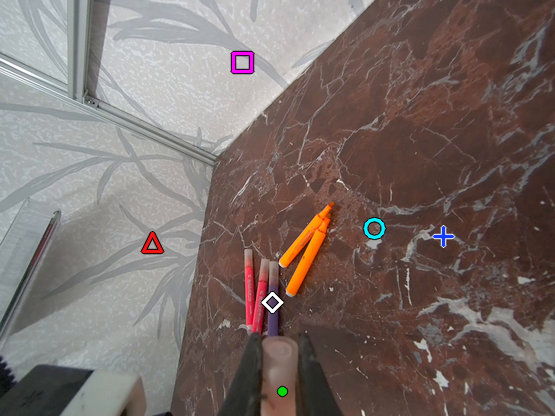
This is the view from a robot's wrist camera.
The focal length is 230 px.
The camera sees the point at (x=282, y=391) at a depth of 7.7cm.
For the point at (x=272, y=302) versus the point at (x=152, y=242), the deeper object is the point at (x=152, y=242).
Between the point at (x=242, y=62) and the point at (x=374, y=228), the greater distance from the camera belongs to the point at (x=242, y=62).
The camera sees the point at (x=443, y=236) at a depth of 21.4cm.
